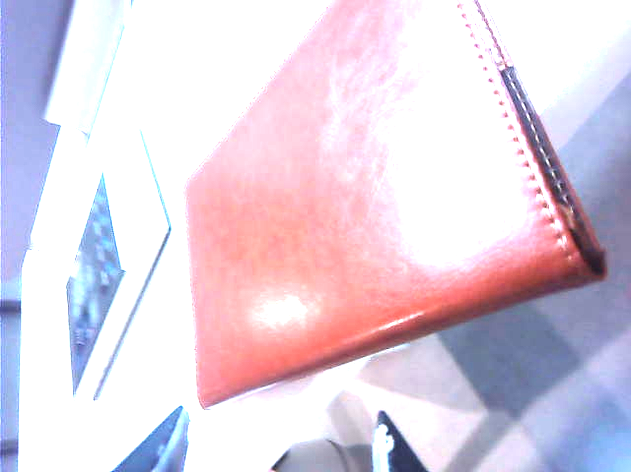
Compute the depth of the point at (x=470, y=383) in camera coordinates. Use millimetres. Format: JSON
{"value_mm": 954}
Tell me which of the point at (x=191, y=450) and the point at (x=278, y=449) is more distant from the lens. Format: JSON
{"value": "point at (x=191, y=450)"}
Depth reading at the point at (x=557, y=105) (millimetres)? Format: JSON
{"value_mm": 141}
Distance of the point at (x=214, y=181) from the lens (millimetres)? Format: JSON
{"value_mm": 268}
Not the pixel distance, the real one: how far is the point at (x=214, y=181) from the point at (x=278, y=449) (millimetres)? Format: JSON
{"value_mm": 157}
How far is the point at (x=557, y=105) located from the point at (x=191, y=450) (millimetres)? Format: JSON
{"value_mm": 287}
